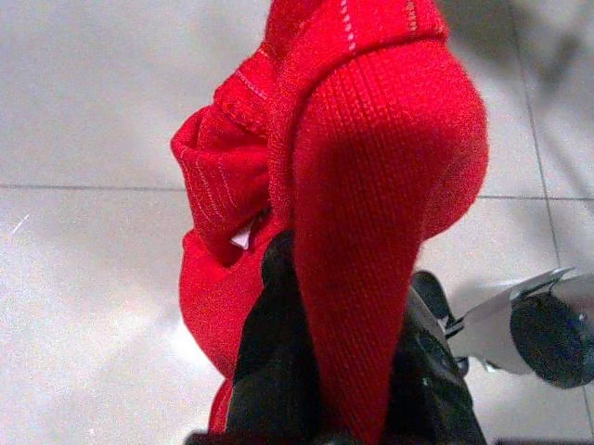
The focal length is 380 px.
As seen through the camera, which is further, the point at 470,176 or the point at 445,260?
the point at 445,260

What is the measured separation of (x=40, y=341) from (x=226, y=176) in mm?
617

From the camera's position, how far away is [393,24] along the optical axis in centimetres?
5.1

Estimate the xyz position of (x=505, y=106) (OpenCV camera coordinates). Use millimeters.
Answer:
(429, -254, 764)

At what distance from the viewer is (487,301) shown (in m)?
0.436

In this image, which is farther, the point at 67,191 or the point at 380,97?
the point at 67,191

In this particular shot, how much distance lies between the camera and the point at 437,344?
0.208ft

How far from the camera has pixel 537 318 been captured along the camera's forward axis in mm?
344

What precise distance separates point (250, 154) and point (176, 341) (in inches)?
21.66

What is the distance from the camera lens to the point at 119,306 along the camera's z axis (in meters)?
0.584

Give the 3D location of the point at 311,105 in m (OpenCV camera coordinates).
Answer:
(0.002, -0.018, 0.056)

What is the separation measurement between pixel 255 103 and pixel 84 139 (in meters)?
0.660

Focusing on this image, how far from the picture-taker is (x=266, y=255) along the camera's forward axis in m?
0.082

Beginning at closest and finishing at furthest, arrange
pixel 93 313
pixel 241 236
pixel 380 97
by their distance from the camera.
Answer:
pixel 380 97, pixel 241 236, pixel 93 313

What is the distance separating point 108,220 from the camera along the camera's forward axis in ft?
2.004

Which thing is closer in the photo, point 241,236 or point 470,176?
point 470,176

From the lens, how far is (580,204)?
73.5 cm

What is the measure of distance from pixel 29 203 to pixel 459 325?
0.679 meters

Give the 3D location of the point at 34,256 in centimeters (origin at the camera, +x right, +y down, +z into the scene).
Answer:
(-41.8, 4.4, 58.6)

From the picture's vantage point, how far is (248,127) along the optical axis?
3.74 inches

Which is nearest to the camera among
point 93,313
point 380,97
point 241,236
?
point 380,97

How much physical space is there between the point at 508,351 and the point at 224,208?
0.390 metres

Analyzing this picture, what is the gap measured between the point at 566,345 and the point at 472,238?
0.386 meters
